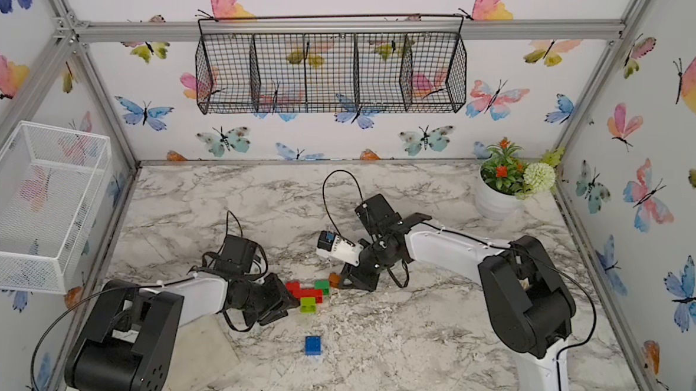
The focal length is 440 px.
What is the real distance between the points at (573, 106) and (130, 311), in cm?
112.2
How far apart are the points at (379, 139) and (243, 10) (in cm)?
48.9
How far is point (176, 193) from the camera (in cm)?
117.2
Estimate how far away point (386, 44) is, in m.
0.958
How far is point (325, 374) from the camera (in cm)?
86.7
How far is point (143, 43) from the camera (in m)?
0.998
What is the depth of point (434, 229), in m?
0.711
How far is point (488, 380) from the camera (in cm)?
86.5
